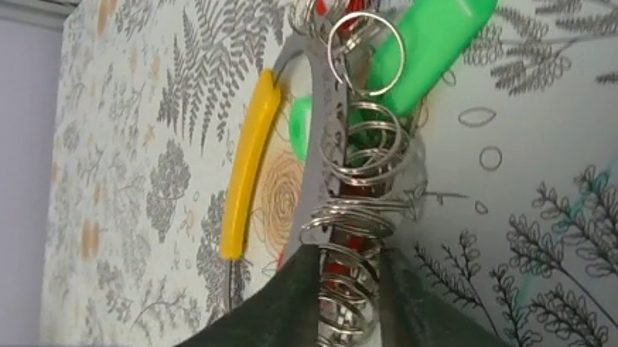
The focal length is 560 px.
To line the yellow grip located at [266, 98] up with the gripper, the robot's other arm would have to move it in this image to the right.
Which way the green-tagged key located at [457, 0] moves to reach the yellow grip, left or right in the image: left.
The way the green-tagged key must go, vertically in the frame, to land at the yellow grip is down.
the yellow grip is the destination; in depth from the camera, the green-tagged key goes farther
